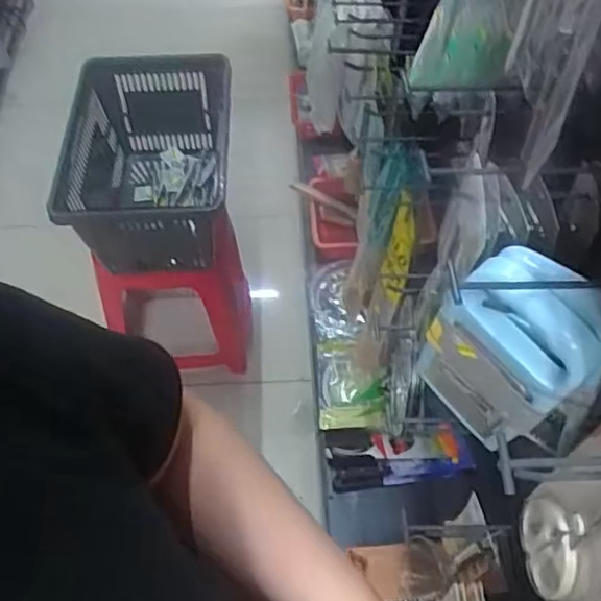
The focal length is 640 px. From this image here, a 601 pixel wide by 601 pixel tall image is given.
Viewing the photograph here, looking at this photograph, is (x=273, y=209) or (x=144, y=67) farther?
(x=273, y=209)

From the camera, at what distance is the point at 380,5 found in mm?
1193

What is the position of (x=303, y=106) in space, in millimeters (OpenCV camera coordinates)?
(8, -575, 1908)

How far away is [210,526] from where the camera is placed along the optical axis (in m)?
0.487

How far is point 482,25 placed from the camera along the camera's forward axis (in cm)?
72.3

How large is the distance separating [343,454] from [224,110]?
0.792 meters

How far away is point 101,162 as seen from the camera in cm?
146.3

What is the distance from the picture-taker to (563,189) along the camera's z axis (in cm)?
62.9

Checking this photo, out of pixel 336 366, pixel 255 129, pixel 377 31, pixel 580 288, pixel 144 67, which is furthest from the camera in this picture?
pixel 255 129

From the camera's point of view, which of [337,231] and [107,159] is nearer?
[107,159]

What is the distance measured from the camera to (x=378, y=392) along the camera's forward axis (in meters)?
1.475

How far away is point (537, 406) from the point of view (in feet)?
1.777

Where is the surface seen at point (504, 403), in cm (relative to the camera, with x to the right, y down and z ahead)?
(19.0, 9.6, 59.7)

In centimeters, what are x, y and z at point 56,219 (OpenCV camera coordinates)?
(-42.5, -14.1, 112.1)

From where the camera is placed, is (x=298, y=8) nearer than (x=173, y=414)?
No

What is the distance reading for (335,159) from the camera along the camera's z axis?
1.903m

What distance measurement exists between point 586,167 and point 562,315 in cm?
16.6

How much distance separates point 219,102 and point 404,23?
42.0cm

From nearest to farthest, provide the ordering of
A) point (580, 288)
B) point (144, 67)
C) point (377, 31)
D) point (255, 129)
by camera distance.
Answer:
point (580, 288)
point (377, 31)
point (144, 67)
point (255, 129)

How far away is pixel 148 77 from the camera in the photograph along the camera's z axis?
1352 mm

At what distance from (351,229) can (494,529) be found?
114.8cm

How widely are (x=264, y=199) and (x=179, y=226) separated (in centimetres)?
88.9

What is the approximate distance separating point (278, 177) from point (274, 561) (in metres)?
1.663
